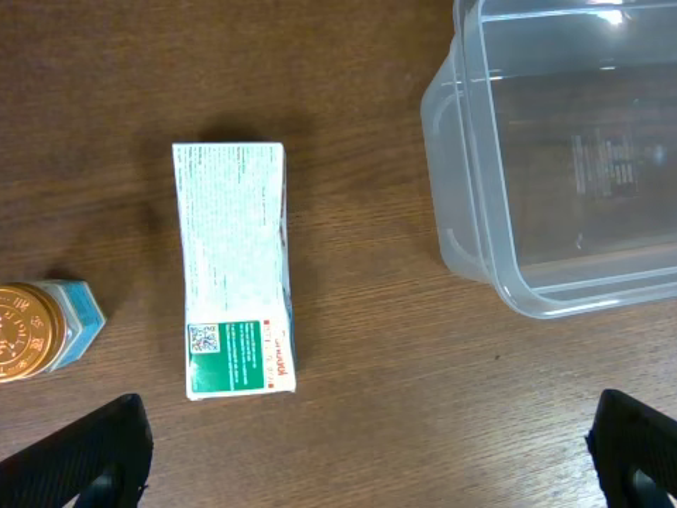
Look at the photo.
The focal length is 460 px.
If the camera swivels sideways, in which direction, right or left, does the gold lid located at (4, 330) get centred before it is lost?
Options: left | right
=> left
Reading the photo right to left like a line of Arabic text, do you come to the white-and-green carton located at (230, 174) after or before the photo's centre?
Options: before | after
=> after
In a left-right flipped copy of this image, is the gold lid located at (4, 330) to the left or right of the gripper?
Options: right | left
=> right
If the white-and-green carton located at (230, 174) were shoved to the left across the picture, would it head toward the middle or the edge?
Options: the middle | the edge
=> the edge
